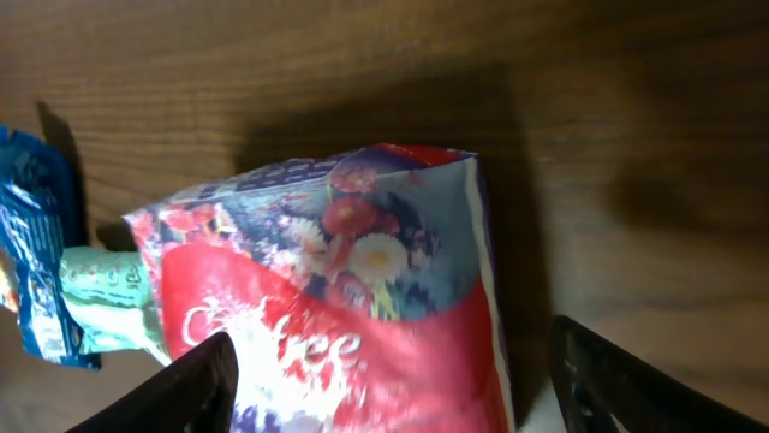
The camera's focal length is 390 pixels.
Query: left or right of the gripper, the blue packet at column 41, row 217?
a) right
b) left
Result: b)
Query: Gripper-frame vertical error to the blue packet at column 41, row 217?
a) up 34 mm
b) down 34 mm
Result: b)
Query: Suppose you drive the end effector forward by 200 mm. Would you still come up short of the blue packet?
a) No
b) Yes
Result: a)
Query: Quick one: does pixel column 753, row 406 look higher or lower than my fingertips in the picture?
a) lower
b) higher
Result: a)
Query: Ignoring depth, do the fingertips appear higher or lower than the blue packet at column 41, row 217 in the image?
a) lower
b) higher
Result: a)
